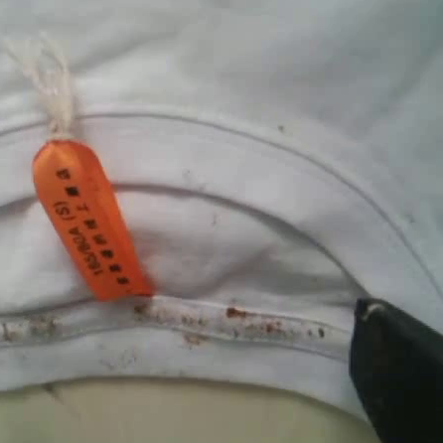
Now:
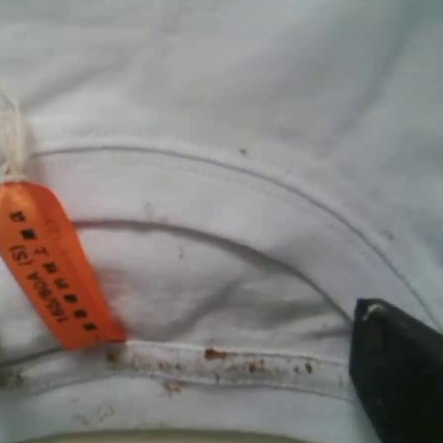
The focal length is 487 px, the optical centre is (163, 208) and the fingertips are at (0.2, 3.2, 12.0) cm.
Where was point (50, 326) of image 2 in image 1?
[85, 277]
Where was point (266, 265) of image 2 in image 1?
[293, 238]
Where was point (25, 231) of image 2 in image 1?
[69, 189]
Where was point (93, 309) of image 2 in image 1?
[127, 265]
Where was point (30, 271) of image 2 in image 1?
[71, 226]
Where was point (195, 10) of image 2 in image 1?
out of view
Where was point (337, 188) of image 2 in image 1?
[367, 170]
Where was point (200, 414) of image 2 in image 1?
[216, 366]
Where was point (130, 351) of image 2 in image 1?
[157, 305]
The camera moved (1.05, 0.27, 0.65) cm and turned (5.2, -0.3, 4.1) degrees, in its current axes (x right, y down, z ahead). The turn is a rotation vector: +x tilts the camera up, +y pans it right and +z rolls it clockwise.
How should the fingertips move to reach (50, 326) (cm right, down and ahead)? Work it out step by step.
Match in image 1: (85, 277)
Lens distortion: small
Corrected for the turn = (85, 277) rotated by (-5.2, 0.3, -4.1) degrees = (93, 328)
Shift in x = 93 - 50 = 43 px
Pixels from centre = 93 - 163 = -70 px
Depth = (focal length * move right - pixels from centre * move ahead) / shift = (487 * 1.05 - (-70) * 0.65) / 43 = (511.35 - (-45.5)) / 43 = 556.85 / 43 = 13.0 cm
Right of the camera = (x - centre x) * depth / focal length = (50 - 163) * 13.0 / 487 = -3.0 cm
Down from the camera = (y - centre y) * depth / focal length = (326 - 208) * 13.0 / 487 = 3.1 cm
Offset = (right, down, depth) - fingertips = (-3.0, 3.1, 13.0) - (0.2, 3.2, 12.0) = (-3.2, -0.1, 1.0) cm
Is that point where the fingertips would close? maybe
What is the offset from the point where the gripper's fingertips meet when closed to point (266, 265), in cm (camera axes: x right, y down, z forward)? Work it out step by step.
Match in image 1: (293, 238)
Lens distortion: small
Corrected for the turn = (293, 238) rotated by (-5.2, 0.3, -4.1) degrees = (300, 273)
Shift in x = 300 - 266 = 34 px
Pixels from centre = 300 - 163 = 137 px
Depth = (focal length * move right - pixels from centre * move ahead) / shift = (487 * 1.05 - 137 * 0.65) / 34 = (511.35 - 89.05) / 34 = 422.3 / 34 = 12.4 cm
Right of the camera = (x - centre x) * depth / focal length = (266 - 163) * 12.4 / 487 = 2.6 cm
Down from the camera = (y - centre y) * depth / focal length = (265 - 208) * 12.4 / 487 = 1.5 cm
Offset = (right, down, depth) - fingertips = (2.6, 1.5, 12.4) - (0.2, 3.2, 12.0) = (2.4, -1.7, 0.4) cm
Is that point where the fingertips would close? maybe
